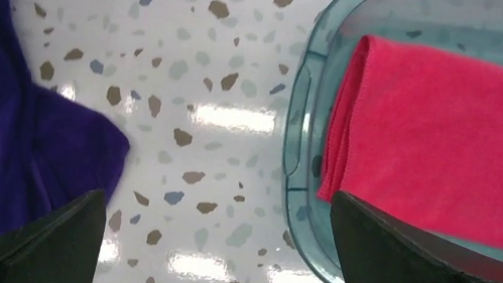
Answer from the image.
The cloth at column 430, row 134 sits 27.1 cm from the gripper's fingertips.
The teal tray at column 473, row 15 is at a depth of 35.7 cm.
Compared with the jaws, the teal tray at column 473, row 15 is off to the right.
